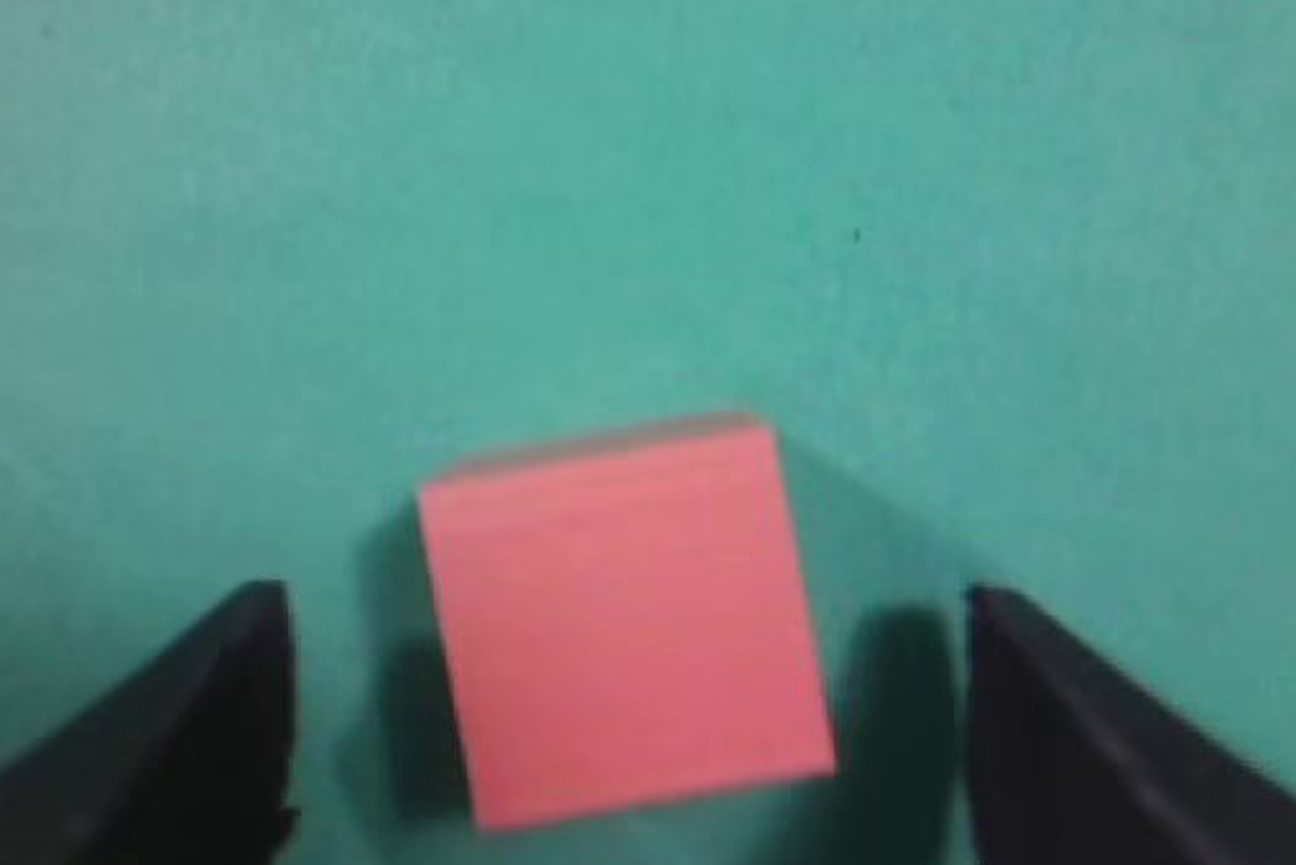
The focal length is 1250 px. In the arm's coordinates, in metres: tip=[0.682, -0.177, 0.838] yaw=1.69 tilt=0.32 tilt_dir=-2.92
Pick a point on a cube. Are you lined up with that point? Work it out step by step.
Cube: at (621, 618)
Spot straight below the gripper: (621, 586)
Offset right in the picture ≈ 0.000 m
Offset up in the picture ≈ 0.001 m
Picture right, in the arm's axes = (cos(yaw), sin(yaw)) = (cos(1.69), sin(1.69)) = (-0.119, 0.993)
Picture up, in the arm's axes = (-sin(yaw), cos(yaw)) = (-0.993, -0.119)
Move = offset right × picture right + offset up × picture up = 0.000 × (-0.119, 0.993) + 0.001 × (-0.993, -0.119) = (-0.001, 0.000) m
Goal = tip + move = (0.682, -0.177) + (-0.001, 0.000) = (0.681, -0.177) m
Distance to move = √((-0.001)² + 0.000²) = 0.001 m
Lined up (within 0.02 m)? 0.001 < 0.02, so yes
